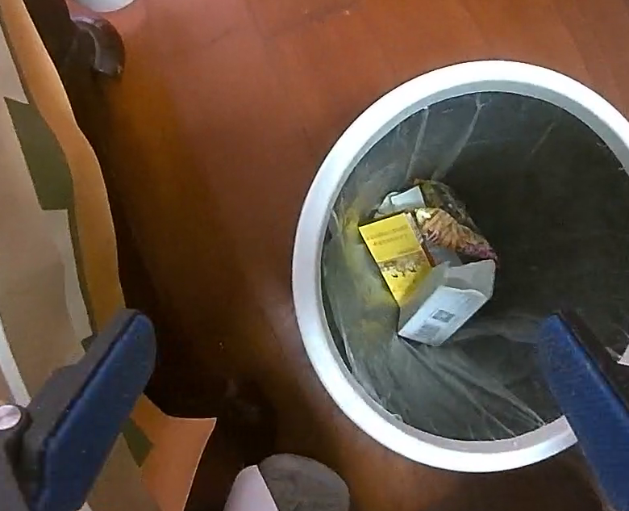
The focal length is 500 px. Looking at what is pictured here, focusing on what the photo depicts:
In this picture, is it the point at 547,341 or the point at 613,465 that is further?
the point at 547,341

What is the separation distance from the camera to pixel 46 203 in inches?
9.01

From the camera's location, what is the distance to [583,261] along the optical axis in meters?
0.355

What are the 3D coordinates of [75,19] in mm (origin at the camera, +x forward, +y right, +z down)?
(506, -299, -273)

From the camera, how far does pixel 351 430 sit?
538 mm

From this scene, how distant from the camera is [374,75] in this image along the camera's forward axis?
0.535 m

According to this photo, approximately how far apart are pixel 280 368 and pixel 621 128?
414mm

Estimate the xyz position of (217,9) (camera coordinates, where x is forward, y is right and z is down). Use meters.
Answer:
(0.541, -0.123, -0.293)

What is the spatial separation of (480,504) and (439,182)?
0.394 m

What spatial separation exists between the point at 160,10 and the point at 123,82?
0.103 metres

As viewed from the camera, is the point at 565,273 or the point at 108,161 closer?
the point at 565,273

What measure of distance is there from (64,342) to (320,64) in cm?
44.0

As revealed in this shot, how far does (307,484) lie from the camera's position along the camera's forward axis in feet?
1.613

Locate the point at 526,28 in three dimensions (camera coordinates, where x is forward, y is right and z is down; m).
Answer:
(0.526, 0.262, -0.273)

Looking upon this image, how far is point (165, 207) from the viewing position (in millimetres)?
545

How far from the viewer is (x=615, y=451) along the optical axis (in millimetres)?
73

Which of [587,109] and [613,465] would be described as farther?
[587,109]

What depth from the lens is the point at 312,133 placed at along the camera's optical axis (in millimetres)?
538

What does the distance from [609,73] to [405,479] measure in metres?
0.559

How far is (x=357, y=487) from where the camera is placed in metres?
0.536

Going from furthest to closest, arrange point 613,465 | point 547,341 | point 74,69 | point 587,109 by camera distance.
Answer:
point 74,69, point 587,109, point 547,341, point 613,465

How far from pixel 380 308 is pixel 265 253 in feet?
0.487

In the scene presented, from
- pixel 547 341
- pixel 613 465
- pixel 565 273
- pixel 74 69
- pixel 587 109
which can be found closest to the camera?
pixel 613 465
